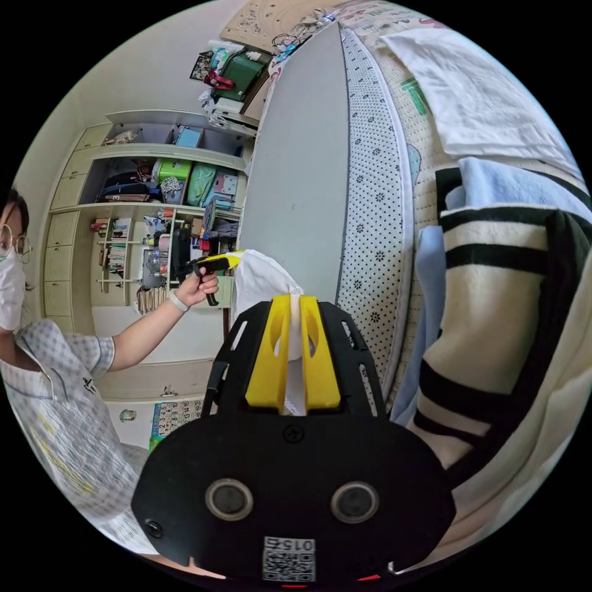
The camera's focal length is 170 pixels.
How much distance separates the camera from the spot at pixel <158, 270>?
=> It's roughly 261.2 cm from the lens.
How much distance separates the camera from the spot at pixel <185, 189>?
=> It's roughly 237.4 cm from the lens.
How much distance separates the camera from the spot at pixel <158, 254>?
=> It's roughly 238.7 cm from the lens.
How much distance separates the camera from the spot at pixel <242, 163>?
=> It's roughly 263.0 cm from the lens.
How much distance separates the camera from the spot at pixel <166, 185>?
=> It's roughly 216.7 cm from the lens.
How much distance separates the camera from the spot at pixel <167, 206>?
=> It's roughly 221.7 cm from the lens.
